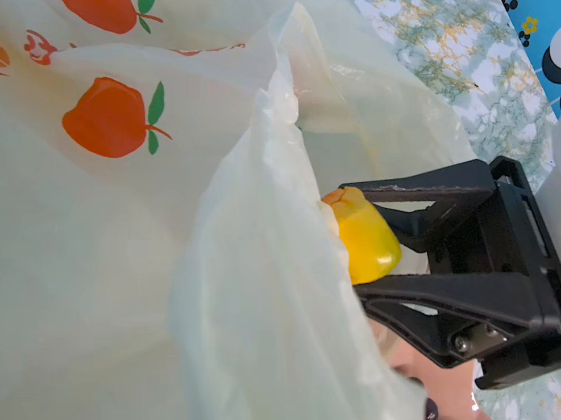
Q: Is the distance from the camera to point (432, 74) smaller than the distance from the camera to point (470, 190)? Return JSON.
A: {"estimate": false}
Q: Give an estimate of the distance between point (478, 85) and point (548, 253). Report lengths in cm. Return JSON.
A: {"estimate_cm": 44.2}
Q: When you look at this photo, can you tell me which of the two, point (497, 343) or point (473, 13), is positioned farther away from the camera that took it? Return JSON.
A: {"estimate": "point (473, 13)"}
